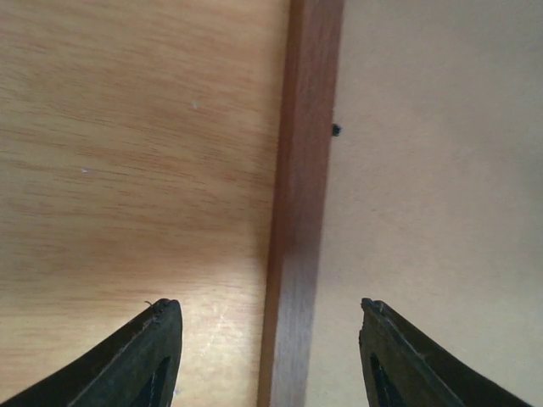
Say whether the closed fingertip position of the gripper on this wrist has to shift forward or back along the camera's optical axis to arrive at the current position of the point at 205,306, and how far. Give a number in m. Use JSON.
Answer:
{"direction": "forward", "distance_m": 0.033}

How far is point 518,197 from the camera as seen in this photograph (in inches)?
6.61

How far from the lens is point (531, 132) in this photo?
16.5 centimetres

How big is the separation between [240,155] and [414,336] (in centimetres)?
8.3

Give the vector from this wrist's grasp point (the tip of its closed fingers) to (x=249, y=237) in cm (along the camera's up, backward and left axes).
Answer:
(1.9, -3.5, 0.8)

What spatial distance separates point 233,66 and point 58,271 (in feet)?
0.309

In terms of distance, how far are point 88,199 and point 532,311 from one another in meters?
0.226

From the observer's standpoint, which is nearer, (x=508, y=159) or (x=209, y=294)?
(x=209, y=294)

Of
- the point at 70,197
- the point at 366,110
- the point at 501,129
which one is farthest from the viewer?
the point at 501,129

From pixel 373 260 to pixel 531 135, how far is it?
10.6 cm

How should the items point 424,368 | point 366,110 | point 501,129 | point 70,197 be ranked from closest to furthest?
point 424,368, point 70,197, point 366,110, point 501,129

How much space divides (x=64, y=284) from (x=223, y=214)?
0.060 metres

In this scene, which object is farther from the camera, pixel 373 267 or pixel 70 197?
pixel 373 267

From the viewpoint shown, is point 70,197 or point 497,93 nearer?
point 70,197

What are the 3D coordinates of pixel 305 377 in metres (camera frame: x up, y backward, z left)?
(-0.077, -0.144, -0.016)

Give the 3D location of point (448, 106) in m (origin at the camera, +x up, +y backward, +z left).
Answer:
(0.043, -0.149, -0.081)

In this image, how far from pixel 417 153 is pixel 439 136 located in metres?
0.015

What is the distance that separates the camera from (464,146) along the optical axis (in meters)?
0.154

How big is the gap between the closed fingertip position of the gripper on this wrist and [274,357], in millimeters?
54

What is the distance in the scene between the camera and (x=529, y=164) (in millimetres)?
168

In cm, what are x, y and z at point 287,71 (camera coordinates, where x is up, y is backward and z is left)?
(4.9, -12.6, -0.7)

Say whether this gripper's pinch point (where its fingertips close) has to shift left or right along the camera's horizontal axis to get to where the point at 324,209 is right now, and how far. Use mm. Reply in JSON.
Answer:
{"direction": "right", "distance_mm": 22}

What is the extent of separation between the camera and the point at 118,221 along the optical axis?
116 mm

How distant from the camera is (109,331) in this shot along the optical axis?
11.9cm

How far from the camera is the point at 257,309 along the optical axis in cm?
13.5

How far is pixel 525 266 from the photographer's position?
0.175 metres

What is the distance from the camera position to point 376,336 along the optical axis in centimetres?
8.6
